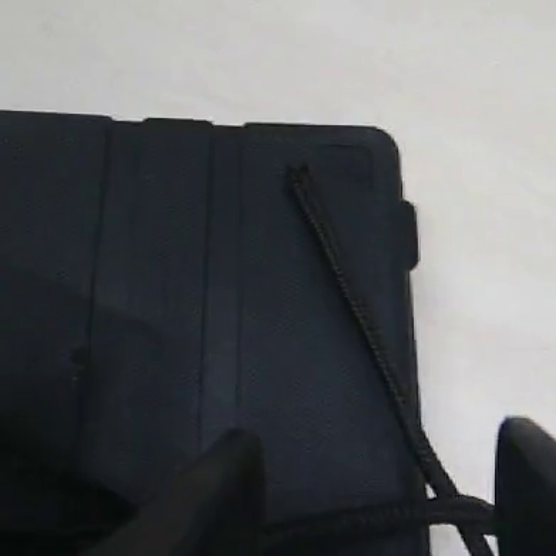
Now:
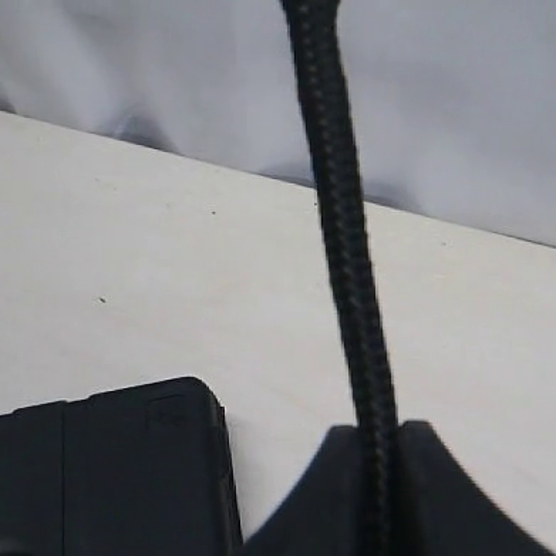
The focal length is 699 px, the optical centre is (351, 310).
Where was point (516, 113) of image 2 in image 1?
out of view
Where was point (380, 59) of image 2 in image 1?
out of view
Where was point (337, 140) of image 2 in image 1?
moved
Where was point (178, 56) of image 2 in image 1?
out of view
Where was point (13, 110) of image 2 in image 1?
out of view
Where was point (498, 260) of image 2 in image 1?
out of view
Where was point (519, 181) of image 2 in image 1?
out of view
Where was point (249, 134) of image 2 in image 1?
out of view
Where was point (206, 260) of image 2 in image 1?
out of view
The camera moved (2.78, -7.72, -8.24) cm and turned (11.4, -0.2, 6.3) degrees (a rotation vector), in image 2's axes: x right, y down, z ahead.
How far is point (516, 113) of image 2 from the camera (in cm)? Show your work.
Match in image 1: out of view, so can't triangulate
Depth ≈ 41.3 cm
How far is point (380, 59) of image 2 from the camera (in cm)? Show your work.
Match in image 1: out of view, so can't triangulate
Depth ≈ 40.9 cm
